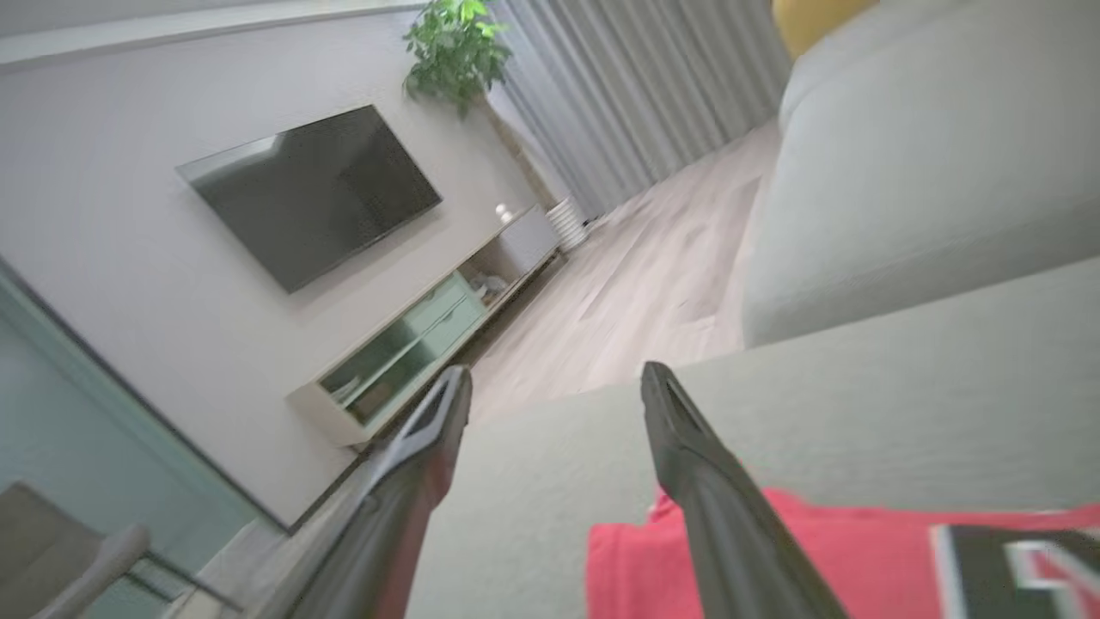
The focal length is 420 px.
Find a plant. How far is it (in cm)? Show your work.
Pixel: (456, 48)
Edges: (417, 58), (507, 58)
Size in the image = 507 - 417 = 90 px
Real size: about 65.4 cm
Depth = focal length * real size / size in the image = 420 * 65.4 / 90 = 305.2 cm
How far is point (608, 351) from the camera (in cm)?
146.6
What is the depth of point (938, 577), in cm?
12.3
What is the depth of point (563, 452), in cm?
39.5
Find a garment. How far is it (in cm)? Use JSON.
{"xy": [911, 564], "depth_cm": 13.0}
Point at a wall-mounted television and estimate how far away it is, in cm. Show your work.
Pixel: (322, 186)
Edges: (278, 134), (352, 255)
Size in the image = sqrt((352 - 278)^2 + (255 - 134)^2) = 142 px
Real size: about 72.4 cm
Depth = focal length * real size / size in the image = 420 * 72.4 / 142 = 214.1 cm
